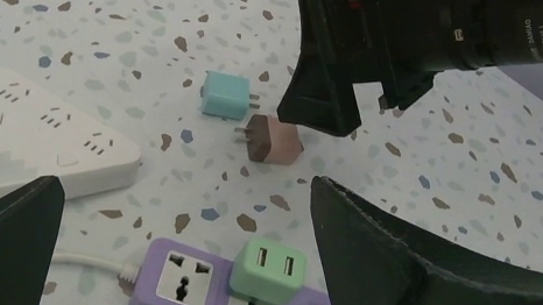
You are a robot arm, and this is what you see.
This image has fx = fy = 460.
Which is farther out, the white triangular power strip or the green plug?
a: the green plug
b: the white triangular power strip
Answer:
b
Wider than 4 inches? I mean the green plug.
a: Yes
b: No
Answer:
b
